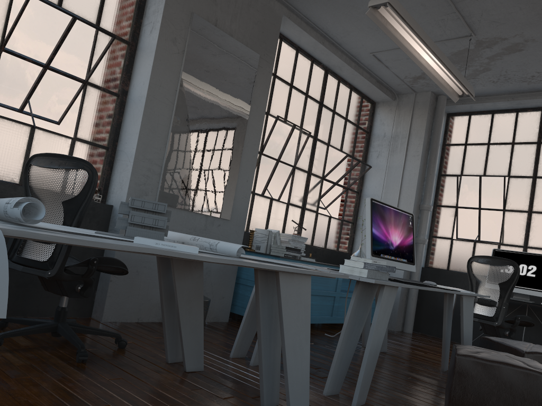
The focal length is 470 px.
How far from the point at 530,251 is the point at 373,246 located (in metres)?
3.59

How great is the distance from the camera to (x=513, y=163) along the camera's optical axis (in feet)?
20.2

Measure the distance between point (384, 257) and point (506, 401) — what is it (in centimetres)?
130

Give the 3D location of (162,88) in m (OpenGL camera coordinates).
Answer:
(-0.88, 1.04, -3.81)

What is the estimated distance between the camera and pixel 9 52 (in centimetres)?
324

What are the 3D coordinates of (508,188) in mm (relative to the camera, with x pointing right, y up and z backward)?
(3117, 355, -6148)

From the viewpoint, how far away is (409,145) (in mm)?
6438

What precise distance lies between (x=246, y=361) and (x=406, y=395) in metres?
1.05

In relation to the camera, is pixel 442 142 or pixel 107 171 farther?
pixel 442 142

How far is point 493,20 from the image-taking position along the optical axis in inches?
175

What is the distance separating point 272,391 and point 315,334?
2.51 metres

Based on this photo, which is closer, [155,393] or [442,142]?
[155,393]

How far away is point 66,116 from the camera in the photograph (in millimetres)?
31577

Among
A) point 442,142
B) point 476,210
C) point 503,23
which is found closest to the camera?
point 503,23

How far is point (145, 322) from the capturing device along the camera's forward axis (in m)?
3.85

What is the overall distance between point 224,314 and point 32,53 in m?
2.73

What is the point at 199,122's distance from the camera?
4099 millimetres

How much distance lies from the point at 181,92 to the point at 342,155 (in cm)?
3412

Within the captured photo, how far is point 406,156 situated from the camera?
6.45 metres

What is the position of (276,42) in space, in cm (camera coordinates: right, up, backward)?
(6, 178, -478)

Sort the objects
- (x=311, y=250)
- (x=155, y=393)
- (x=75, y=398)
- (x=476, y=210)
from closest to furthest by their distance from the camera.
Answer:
1. (x=75, y=398)
2. (x=155, y=393)
3. (x=311, y=250)
4. (x=476, y=210)

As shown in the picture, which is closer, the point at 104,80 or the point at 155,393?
the point at 155,393

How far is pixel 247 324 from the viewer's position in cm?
324
